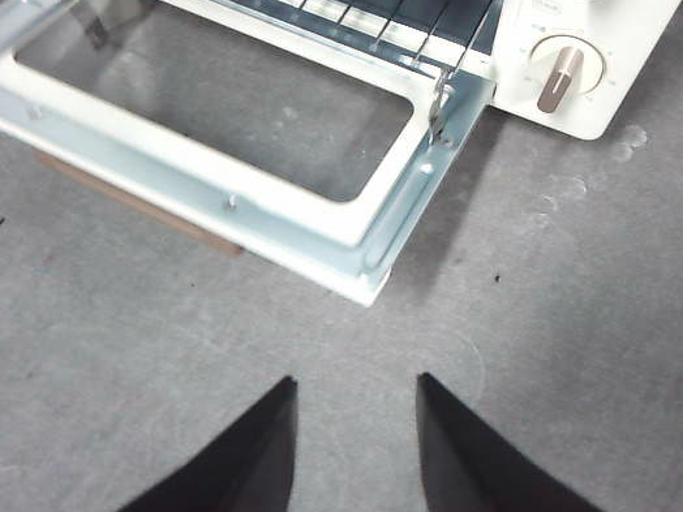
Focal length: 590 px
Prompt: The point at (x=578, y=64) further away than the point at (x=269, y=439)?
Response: Yes.

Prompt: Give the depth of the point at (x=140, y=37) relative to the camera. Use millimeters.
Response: 421

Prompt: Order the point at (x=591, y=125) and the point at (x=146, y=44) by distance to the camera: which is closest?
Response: point at (x=591, y=125)

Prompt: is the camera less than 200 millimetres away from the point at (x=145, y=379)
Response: No.

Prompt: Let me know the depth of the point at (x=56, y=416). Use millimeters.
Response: 321

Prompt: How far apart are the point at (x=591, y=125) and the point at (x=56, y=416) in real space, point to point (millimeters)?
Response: 331

